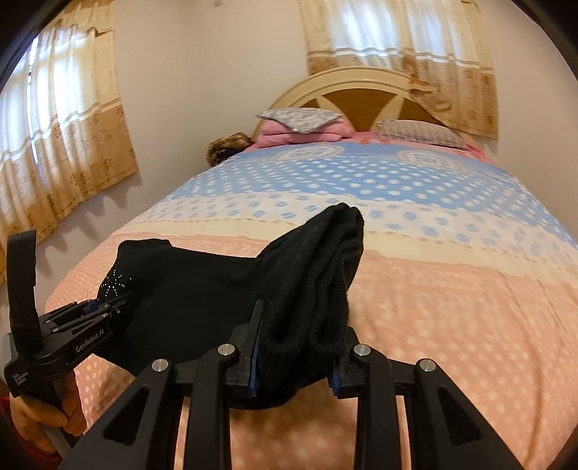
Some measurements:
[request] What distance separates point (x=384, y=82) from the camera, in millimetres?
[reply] 1134 mm
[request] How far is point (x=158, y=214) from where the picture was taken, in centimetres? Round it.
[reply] 63 cm
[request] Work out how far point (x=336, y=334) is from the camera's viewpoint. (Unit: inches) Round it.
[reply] 3 in
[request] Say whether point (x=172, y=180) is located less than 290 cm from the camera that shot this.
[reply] yes
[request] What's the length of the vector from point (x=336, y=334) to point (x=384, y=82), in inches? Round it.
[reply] 68 in
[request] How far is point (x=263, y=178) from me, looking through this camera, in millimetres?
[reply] 740 mm
